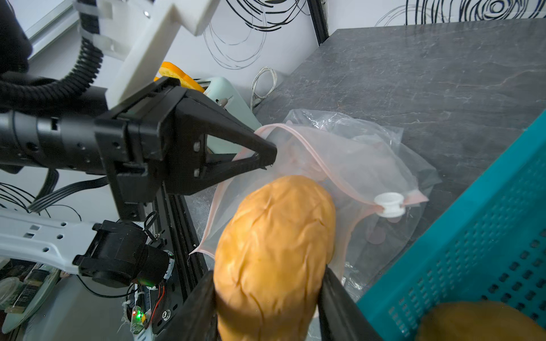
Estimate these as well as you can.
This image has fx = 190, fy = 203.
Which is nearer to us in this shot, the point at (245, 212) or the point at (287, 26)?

Should be the point at (245, 212).

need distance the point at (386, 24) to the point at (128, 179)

It's about 68.8 centimetres.

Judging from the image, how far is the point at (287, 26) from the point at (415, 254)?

The distance is about 68.5 centimetres.

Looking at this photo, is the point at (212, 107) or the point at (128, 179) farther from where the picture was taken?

Probably the point at (212, 107).

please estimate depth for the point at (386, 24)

Roughly 52.0 centimetres.

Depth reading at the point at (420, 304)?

Its depth is about 16.7 centimetres.

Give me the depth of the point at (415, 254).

It's 14.6 centimetres away.

